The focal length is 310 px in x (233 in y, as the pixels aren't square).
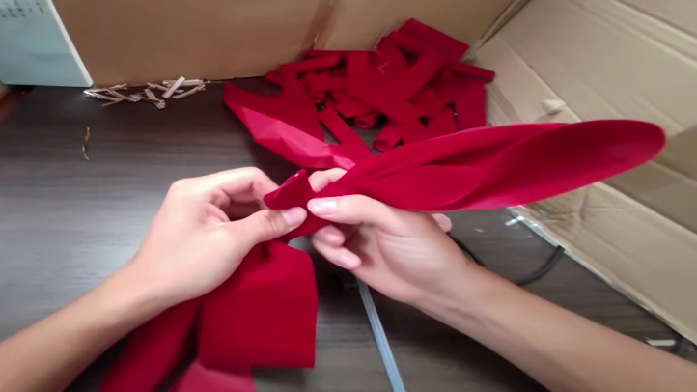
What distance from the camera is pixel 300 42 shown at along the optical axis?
1.504 feet

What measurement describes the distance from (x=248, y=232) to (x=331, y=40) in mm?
483

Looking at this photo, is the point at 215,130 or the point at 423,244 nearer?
the point at 423,244

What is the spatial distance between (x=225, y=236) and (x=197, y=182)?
43 millimetres

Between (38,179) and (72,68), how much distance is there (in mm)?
242

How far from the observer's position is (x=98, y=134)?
0.303 metres

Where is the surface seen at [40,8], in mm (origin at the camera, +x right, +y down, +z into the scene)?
(-343, -293, 241)

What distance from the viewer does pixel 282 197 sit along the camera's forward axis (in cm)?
16.9

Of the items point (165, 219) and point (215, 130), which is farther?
point (215, 130)

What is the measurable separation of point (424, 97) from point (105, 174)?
43.2cm

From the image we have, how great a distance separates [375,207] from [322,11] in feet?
1.381

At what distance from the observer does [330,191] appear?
0.204 meters

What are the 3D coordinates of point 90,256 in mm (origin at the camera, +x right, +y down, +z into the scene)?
(-198, 69, 203)

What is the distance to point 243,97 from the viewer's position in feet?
1.390

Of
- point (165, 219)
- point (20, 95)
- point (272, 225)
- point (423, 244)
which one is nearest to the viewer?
point (165, 219)

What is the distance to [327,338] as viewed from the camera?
24.7 cm

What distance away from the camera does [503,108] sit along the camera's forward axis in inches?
19.19

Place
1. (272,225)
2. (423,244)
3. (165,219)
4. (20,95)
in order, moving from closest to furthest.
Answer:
(165,219) < (272,225) < (423,244) < (20,95)

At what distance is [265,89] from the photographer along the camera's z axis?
462mm

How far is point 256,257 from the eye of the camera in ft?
0.592

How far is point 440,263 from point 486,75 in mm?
421

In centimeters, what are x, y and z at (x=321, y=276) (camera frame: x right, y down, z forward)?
(-2.2, 8.4, 26.6)

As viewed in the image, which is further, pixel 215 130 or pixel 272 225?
pixel 215 130
